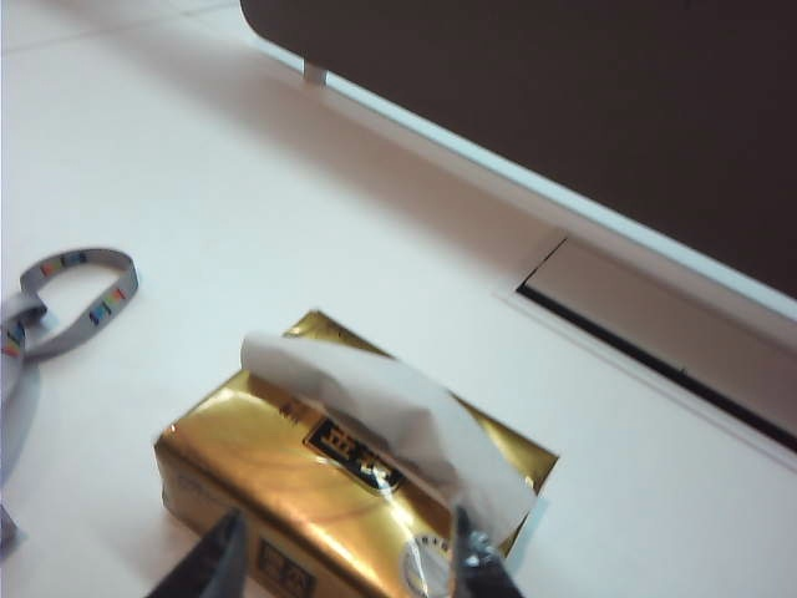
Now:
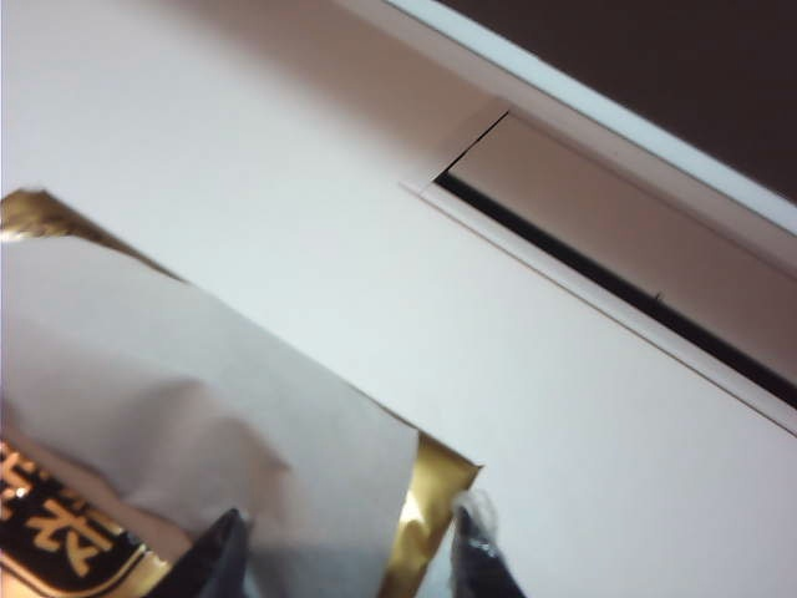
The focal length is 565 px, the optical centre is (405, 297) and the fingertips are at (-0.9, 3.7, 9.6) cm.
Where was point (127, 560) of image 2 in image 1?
[398, 479]
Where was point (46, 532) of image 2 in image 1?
[365, 465]
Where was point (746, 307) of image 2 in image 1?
[753, 376]
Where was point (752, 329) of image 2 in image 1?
[757, 392]
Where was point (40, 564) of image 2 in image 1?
[365, 478]
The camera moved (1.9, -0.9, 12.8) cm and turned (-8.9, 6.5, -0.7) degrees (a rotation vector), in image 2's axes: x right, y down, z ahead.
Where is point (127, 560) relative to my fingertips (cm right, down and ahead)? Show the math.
Match in image 1: (398, 479)
Lens distortion: small
Without the rotation = (398, 479) rotated by (8.9, -6.5, 0.7) degrees = (333, 387)
Disparity in x = 333 − 127 = 206 px
Pixels from centre = 333 − 405 = -72 px
Depth = (focal length × move right − pixels from centre × move ahead) ÷ disparity = (565 × 1.9 − (-72) × 12.8) ÷ 206 = (1073.5 − (-921.6)) ÷ 206 = 1995.1 ÷ 206 = 9.7 cm
Right of the camera = (x − centre x) × depth ÷ focal length = (127 − 405) × 9.7 ÷ 565 = -4.8 cm
Down from the camera = (y − centre y) × depth ÷ focal length = (560 − 297) × 9.7 ÷ 565 = 4.5 cm
Offset = (right, down, depth) − fingertips = (-4.8, 4.5, 9.7) − (-0.9, 3.7, 9.6) = (-3.9, 0.8, 0.1) cm
Between the fingers? maybe
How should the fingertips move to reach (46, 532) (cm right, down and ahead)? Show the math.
Match in image 1: (365, 465)
Lens distortion: small
Without the rotation = (365, 465) rotated by (8.9, -6.5, 0.7) degrees = (301, 374)
Disparity in x = 301 − 46 = 255 px
Pixels from centre = 301 − 405 = -104 px
Depth = (focal length × move right − pixels from centre × move ahead) ÷ disparity = (565 × 1.9 − (-104) × 12.8) ÷ 255 = (1073.5 − (-1331.2)) ÷ 255 = 2404.7 ÷ 255 = 9.4 cm
Right of the camera = (x − centre x) × depth ÷ focal length = (46 − 405) × 9.4 ÷ 565 = -6.0 cm
Down from the camera = (y − centre y) × depth ÷ focal length = (532 − 297) × 9.4 ÷ 565 = 3.9 cm
Offset = (right, down, depth) − fingertips = (-6.0, 3.9, 9.4) − (-0.9, 3.7, 9.6) = (-5.1, 0.2, -0.2) cm
Between the fingers? no
